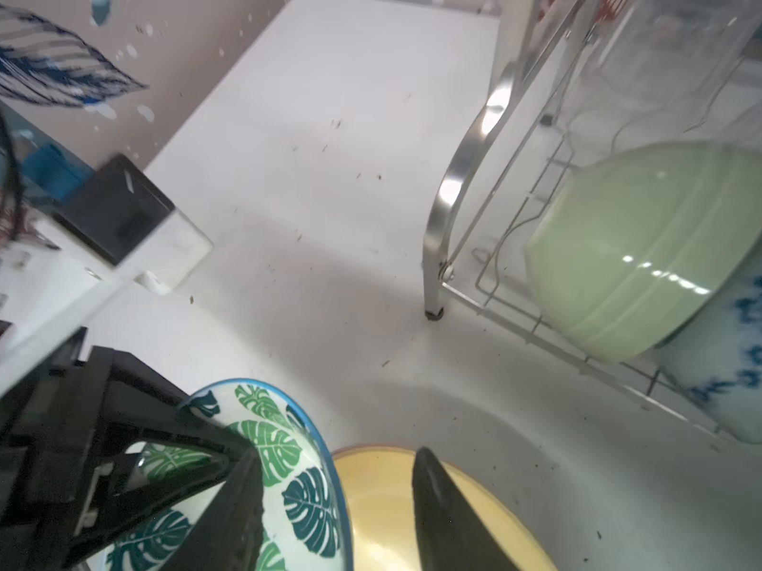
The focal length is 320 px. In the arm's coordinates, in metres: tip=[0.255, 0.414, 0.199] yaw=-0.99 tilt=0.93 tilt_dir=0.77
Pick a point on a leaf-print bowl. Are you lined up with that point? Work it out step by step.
Leaf-print bowl: at (307, 524)
Spot straight below the gripper: (384, 451)
Offset right in the picture ≈ -0.031 m
Offset up in the picture ≈ -0.027 m
Picture right, in the arm's axes = (cos(yaw), sin(yaw)) = (cos(-0.99), sin(-0.99)) = (0.549, -0.836)
Picture up, in the arm's axes = (-sin(yaw), cos(yaw)) = (0.836, 0.549)
Move = offset right * picture right + offset up * picture up = -0.031 * (0.549, -0.836) + (-0.027) * (0.836, 0.549) = (-0.040, 0.011) m
Target = tip + move = (0.255, 0.414) + (-0.040, 0.011) = (0.215, 0.425) m
Distance to move = sqrt((-0.040)^2 + 0.011^2) = 0.041 m
Lined up (within 0.02 m)? 0.041 >= 0.02, so no
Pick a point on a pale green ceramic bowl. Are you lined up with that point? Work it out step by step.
Pale green ceramic bowl: at (653, 222)
Spot straight below the gripper: (384, 451)
Offset right in the picture ≈ 0.129 m
Offset up in the picture ≈ 0.083 m
Picture right, in the arm's axes = (cos(yaw), sin(yaw)) = (cos(-0.99), sin(-0.99)) = (0.549, -0.836)
Picture up, in the arm's axes = (-sin(yaw), cos(yaw)) = (0.836, 0.549)
Move = offset right * picture right + offset up * picture up = 0.129 * (0.549, -0.836) + 0.083 * (0.836, 0.549) = (0.140, -0.062) m
Target = tip + move = (0.255, 0.414) + (0.140, -0.062) = (0.395, 0.352) m
Distance to move = sqrt(0.140^2 + (-0.062)^2) = 0.153 m
Lined up (within 0.02 m)? 0.153 >= 0.02, so no
